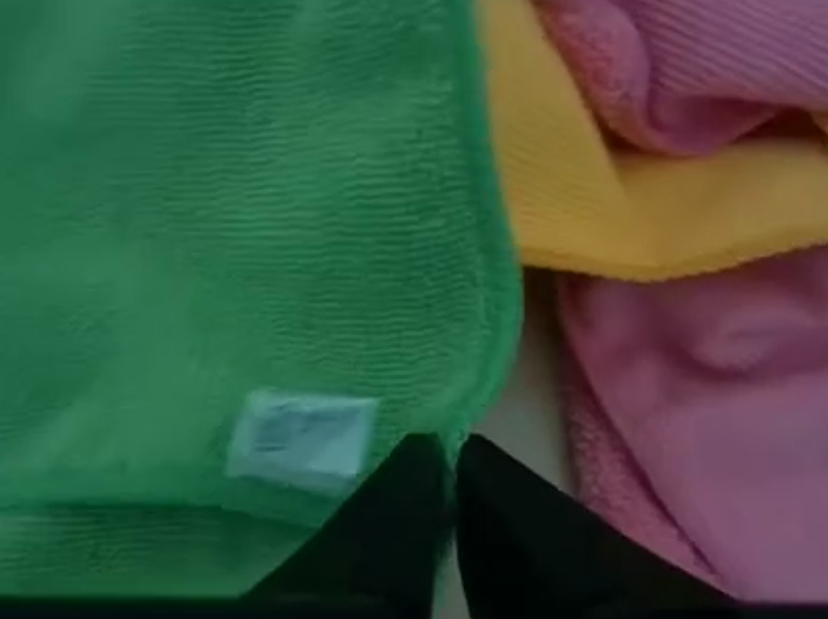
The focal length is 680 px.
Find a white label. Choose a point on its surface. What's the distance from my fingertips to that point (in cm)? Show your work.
Where the fingertips would meet: pixel (458, 473), depth: about 11.0 cm
White label: pixel (302, 436), depth: about 11.8 cm
Forward = object depth - fingertip depth = 11.8 - 11.0 = 0.8 cm
Right of the fingertips: about -2.6 cm
Down from the fingertips: about -0.5 cm
Total distance = sqrt(forward^2 + right^2 + down^2) = sqrt(0.8^2 + (-2.6)^2 + (-0.5)^2) = 2.8 cm
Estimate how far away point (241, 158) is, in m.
0.124
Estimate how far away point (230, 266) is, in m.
0.124
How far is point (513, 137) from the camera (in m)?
0.131
